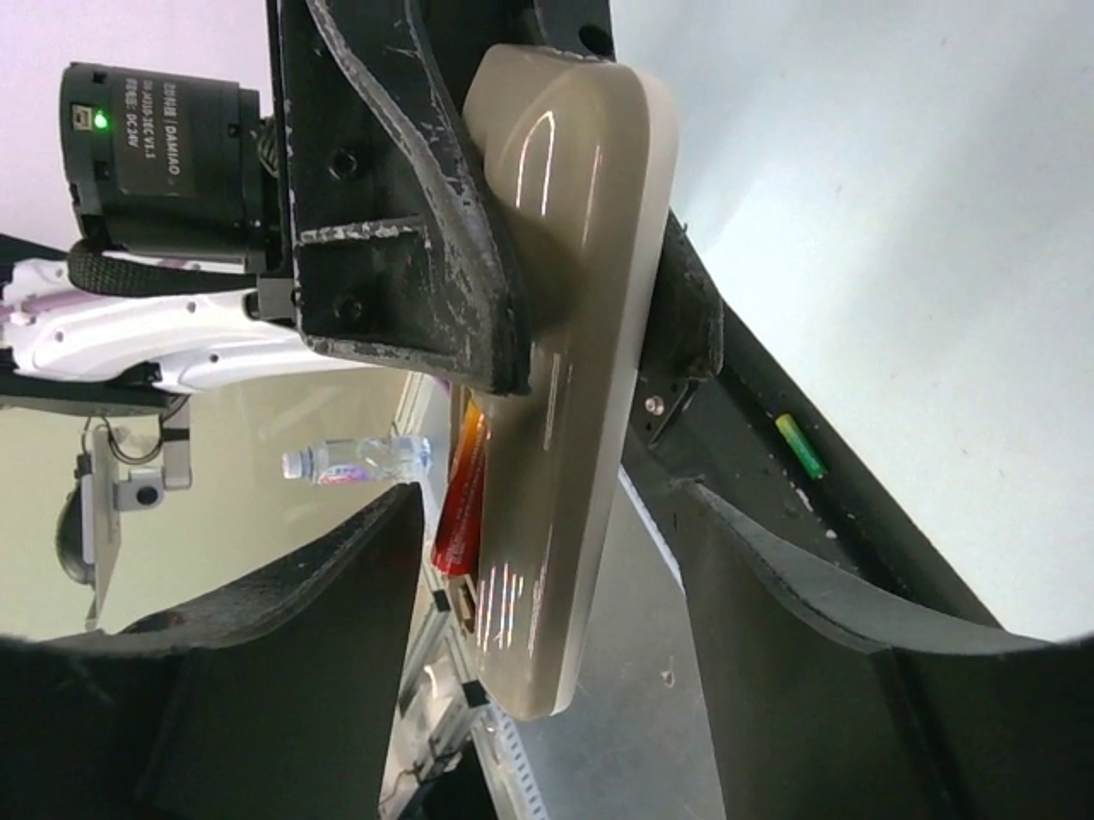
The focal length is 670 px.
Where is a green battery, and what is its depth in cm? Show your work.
Position in the image: (799, 445)
Edges: (781, 416), (821, 477)
Apparent size = √((821 − 781)² + (477 − 416)²) = 73 px
Real size ≈ 4.3 cm
Distance from the camera = focal length × real size / apparent size = 670 × 4.3 / 73 = 39.5 cm
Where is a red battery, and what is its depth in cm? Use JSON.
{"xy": [464, 496], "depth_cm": 13.7}
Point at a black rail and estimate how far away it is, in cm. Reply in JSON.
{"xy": [889, 532], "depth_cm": 34.9}
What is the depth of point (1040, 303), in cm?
28.2
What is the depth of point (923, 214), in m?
0.323
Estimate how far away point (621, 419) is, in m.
0.111
